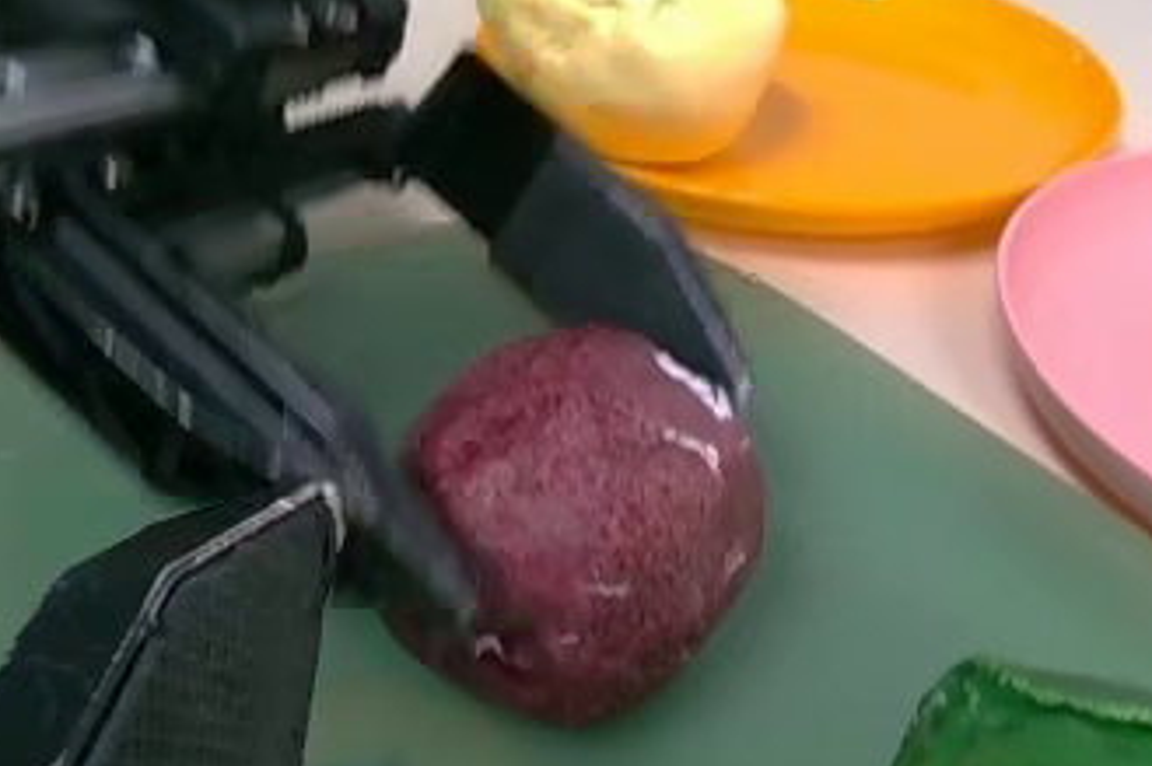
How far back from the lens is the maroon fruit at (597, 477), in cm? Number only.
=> 19.7
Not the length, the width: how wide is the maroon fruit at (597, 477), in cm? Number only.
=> 5.3
